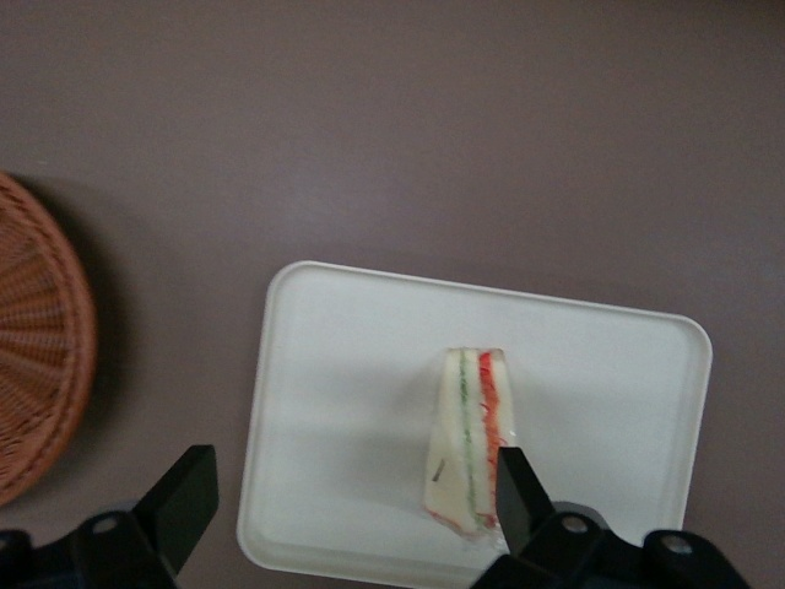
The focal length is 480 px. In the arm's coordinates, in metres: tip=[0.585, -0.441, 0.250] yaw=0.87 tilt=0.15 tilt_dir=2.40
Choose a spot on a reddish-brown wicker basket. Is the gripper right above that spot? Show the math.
Reddish-brown wicker basket: at (37, 356)
Spot straight below the gripper: (378, 358)
Offset right in the image ~ -0.281 m
Offset up in the image ~ 0.008 m
Image right, in the arm's axes = (cos(yaw), sin(yaw)) = (cos(0.87), sin(0.87)) = (0.645, 0.764)
Image up, in the arm's axes = (-sin(yaw), cos(yaw)) = (-0.764, 0.645)
Move = offset right * image right + offset up * image up = -0.281 * (0.645, 0.764) + 0.008 * (-0.764, 0.645) = (-0.187, -0.210) m
Goal = tip + move = (0.585, -0.441) + (-0.187, -0.210) = (0.398, -0.651) m
Length of the move = sqrt((-0.187)**2 + (-0.210)**2) = 0.281 m
Lined up (within 0.02 m)? 0.281 >= 0.02, so no
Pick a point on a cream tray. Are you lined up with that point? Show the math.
Cream tray: at (356, 368)
Spot straight below the gripper: (378, 358)
Offset right in the image ~ -0.018 m
Offset up in the image ~ -0.008 m
Image right, in the arm's axes = (cos(yaw), sin(yaw)) = (cos(0.87), sin(0.87)) = (0.645, 0.764)
Image up, in the arm's axes = (-sin(yaw), cos(yaw)) = (-0.764, 0.645)
Move = offset right * image right + offset up * image up = -0.018 * (0.645, 0.764) + (-0.008) * (-0.764, 0.645) = (-0.005, -0.019) m
Goal = tip + move = (0.585, -0.441) + (-0.005, -0.019) = (0.580, -0.460) m
Length of the move = sqrt((-0.005)**2 + (-0.019)**2) = 0.01965 m
Lined up (within 0.02 m)? 0.01965 < 0.02, so yes
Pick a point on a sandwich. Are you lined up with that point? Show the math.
Sandwich: at (469, 442)
Spot straight below the gripper: (378, 358)
Offset right in the image ~ 0.076 m
Offset up in the image ~ -0.072 m
Image right, in the arm's axes = (cos(yaw), sin(yaw)) = (cos(0.87), sin(0.87)) = (0.645, 0.764)
Image up, in the arm's axes = (-sin(yaw), cos(yaw)) = (-0.764, 0.645)
Move = offset right * image right + offset up * image up = 0.076 * (0.645, 0.764) + (-0.072) * (-0.764, 0.645) = (0.104, 0.012) m
Goal = tip + move = (0.585, -0.441) + (0.104, 0.012) = (0.689, -0.429) m
Length of the move = sqrt(0.104**2 + 0.012**2) = 0.105 m
Lined up (within 0.02 m)? 0.105 >= 0.02, so no
